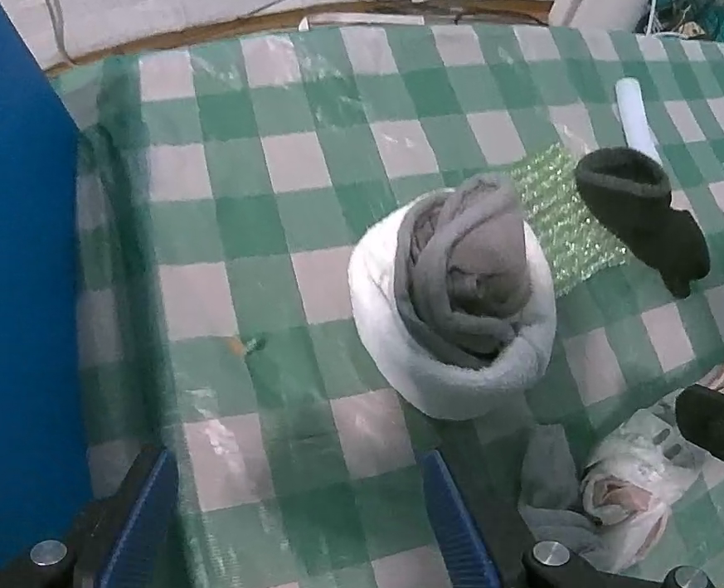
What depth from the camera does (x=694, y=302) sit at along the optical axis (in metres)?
0.261

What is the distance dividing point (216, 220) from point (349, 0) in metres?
0.740

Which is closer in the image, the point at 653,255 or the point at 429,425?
the point at 429,425

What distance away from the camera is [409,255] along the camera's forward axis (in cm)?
17.7

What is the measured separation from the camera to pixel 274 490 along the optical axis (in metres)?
0.183

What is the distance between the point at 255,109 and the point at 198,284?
10.7cm

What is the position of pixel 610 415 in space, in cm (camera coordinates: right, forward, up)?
(12.5, 22.7, -5.8)

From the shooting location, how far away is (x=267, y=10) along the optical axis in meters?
0.767

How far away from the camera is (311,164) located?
25.1 cm

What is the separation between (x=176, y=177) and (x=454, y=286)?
0.465 ft

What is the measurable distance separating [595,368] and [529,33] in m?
0.217

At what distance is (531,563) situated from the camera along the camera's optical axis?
0.238ft

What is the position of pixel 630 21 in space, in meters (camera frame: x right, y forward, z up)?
(0.458, 0.671, 0.448)

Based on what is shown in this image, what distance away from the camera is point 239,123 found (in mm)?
250

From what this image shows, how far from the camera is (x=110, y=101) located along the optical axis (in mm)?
243

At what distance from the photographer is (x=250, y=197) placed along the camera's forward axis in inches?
9.27

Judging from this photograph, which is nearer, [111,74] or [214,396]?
[214,396]

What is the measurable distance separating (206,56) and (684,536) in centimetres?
35.9

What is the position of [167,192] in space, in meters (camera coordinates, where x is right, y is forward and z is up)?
(-0.090, 0.223, 0.048)

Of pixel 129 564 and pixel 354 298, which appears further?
pixel 354 298

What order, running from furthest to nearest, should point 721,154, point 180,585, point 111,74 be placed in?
point 721,154
point 111,74
point 180,585

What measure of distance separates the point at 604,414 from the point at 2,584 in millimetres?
246

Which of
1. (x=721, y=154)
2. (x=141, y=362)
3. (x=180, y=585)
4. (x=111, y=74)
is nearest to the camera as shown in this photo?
(x=180, y=585)
